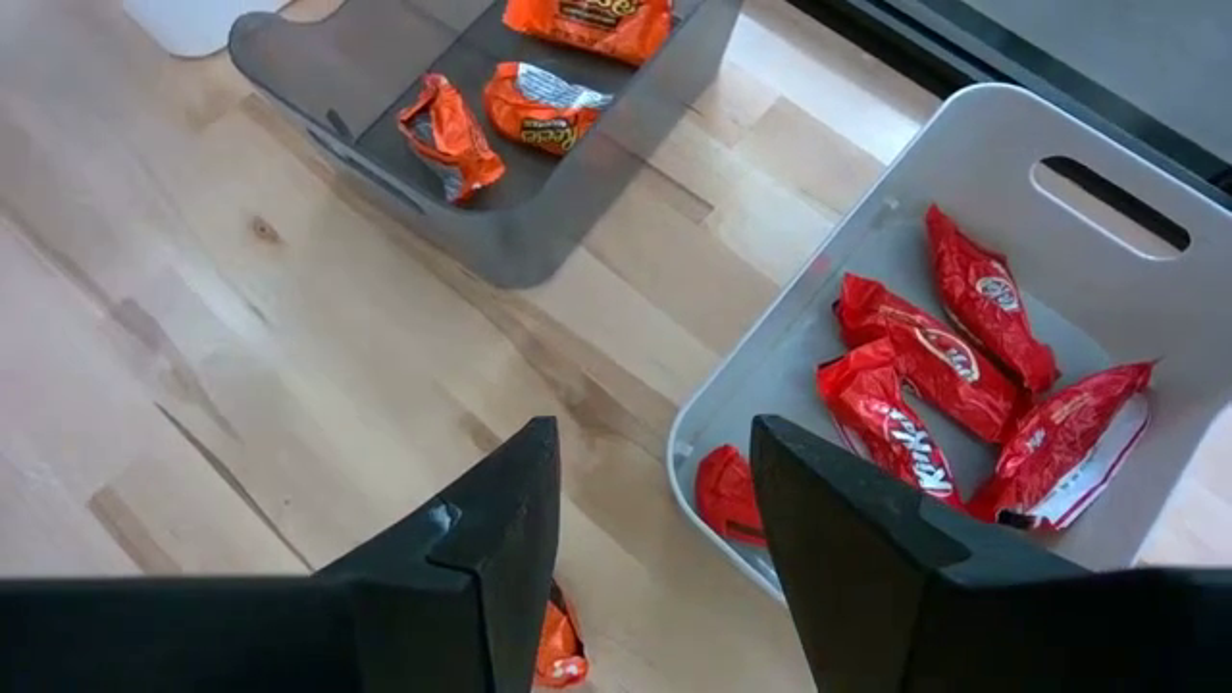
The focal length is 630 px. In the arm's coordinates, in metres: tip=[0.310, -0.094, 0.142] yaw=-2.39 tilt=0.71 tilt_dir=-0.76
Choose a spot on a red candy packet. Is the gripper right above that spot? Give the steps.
Red candy packet: at (728, 513)
Where the gripper would land: (658, 515)
Gap right in the image ≈ 0.025 m
Gap up in the image ≈ -0.001 m
Image right, in the arm's axes = (cos(yaw), sin(yaw)) = (cos(-2.39), sin(-2.39)) = (-0.731, -0.683)
Image up, in the arm's axes = (-sin(yaw), cos(yaw)) = (0.683, -0.731)
Move = gap right × image right + gap up × image up = 0.025 × (-0.731, -0.683) + (-0.001) × (0.683, -0.731) = (-0.019, -0.016) m
Target = tip + move = (0.310, -0.094) + (-0.019, -0.016) = (0.291, -0.110) m
Length of the move = √((-0.019)² + (-0.016)²) = 0.025 m
Lined up (within 0.02 m)? 0.025 ≥ 0.02, so no
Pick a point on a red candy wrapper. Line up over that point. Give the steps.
Red candy wrapper: at (976, 285)
Where the gripper would land: (658, 515)
Gap right in the image ≈ 0.134 m
Gap up in the image ≈ 0.090 m
Image right, in the arm's axes = (cos(yaw), sin(yaw)) = (cos(-2.39), sin(-2.39)) = (-0.731, -0.683)
Image up, in the arm's axes = (-sin(yaw), cos(yaw)) = (0.683, -0.731)
Move = gap right × image right + gap up × image up = 0.134 × (-0.731, -0.683) + 0.090 × (0.683, -0.731) = (-0.036, -0.157) m
Target = tip + move = (0.310, -0.094) + (-0.036, -0.157) = (0.274, -0.251) m
Length of the move = √((-0.036)² + (-0.157)²) = 0.161 m
Lined up already (within 0.02 m)? 0.161 ≥ 0.02, so no
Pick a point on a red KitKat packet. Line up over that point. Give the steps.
Red KitKat packet: at (955, 378)
Where the gripper would land: (658, 515)
Gap right in the image ≈ 0.119 m
Gap up in the image ≈ 0.051 m
Image right, in the arm's axes = (cos(yaw), sin(yaw)) = (cos(-2.39), sin(-2.39)) = (-0.731, -0.683)
Image up, in the arm's axes = (-sin(yaw), cos(yaw)) = (0.683, -0.731)
Move = gap right × image right + gap up × image up = 0.119 × (-0.731, -0.683) + 0.051 × (0.683, -0.731) = (-0.052, -0.119) m
Target = tip + move = (0.310, -0.094) + (-0.052, -0.119) = (0.258, -0.213) m
Length of the move = √((-0.052)² + (-0.119)²) = 0.130 m
Lined up already (within 0.02 m)? 0.130 ≥ 0.02, so no
